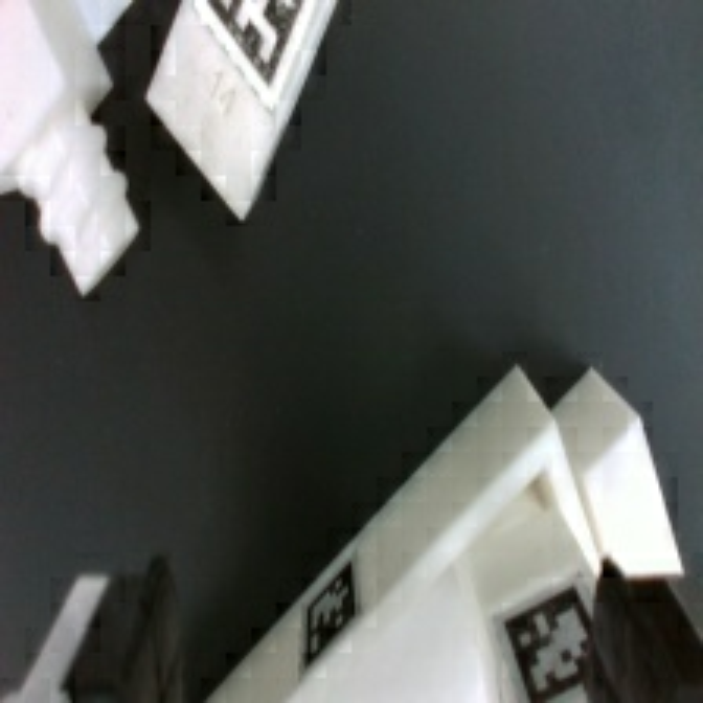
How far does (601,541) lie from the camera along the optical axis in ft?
0.514

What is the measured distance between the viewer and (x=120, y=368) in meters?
0.173

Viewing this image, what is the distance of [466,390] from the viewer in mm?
181

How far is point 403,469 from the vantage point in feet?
0.604

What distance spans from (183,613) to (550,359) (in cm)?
14.7

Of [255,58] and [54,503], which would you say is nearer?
[255,58]

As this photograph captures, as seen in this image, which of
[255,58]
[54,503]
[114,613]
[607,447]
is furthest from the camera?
[54,503]

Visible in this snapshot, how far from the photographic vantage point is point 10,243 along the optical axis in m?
0.165

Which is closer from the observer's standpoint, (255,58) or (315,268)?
(255,58)

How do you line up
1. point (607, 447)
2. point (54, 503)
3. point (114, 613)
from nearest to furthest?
point (114, 613) < point (607, 447) < point (54, 503)

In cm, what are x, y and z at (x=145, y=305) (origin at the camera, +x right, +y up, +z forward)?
(-7.2, 0.8, 17.0)

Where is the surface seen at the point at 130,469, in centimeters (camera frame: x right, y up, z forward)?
(-8.1, -2.5, 17.8)

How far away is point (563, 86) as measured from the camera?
6.57 inches

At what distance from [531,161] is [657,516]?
7.5cm

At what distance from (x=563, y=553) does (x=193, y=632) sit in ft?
0.437

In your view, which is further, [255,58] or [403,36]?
[403,36]

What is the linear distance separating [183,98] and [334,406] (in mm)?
78

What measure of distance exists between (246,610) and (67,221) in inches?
3.89

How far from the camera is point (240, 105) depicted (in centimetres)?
13.2

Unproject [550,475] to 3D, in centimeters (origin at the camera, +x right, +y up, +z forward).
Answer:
(5.9, -2.2, 15.2)

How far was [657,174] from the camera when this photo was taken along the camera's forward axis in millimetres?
173

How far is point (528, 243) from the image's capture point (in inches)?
6.86

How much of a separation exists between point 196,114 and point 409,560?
3.88 inches
